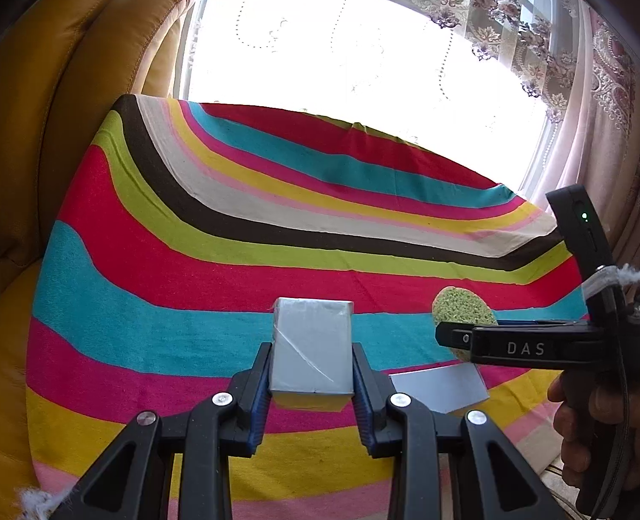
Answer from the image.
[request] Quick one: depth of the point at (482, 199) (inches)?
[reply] The camera is 23.8 in from the point at (482, 199).
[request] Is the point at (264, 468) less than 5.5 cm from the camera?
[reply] no
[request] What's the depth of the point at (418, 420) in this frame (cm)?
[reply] About 6.4 cm from the camera.
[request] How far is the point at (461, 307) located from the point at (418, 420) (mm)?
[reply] That's roughly 157 mm.
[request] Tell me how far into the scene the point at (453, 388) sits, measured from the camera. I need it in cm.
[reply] About 14.6 cm.
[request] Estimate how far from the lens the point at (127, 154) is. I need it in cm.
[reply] I'd say 18.0 cm.
